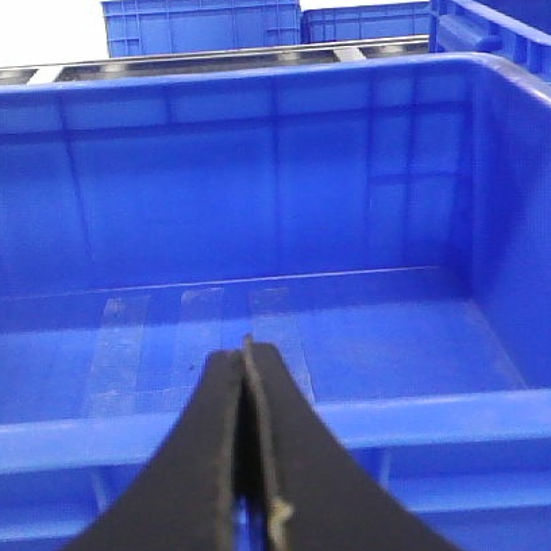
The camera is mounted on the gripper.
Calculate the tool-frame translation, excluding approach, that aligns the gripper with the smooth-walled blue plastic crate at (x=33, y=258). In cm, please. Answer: left: 14.4; down: 12.3
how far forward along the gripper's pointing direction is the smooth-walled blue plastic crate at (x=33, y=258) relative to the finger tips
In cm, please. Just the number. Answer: 33.7
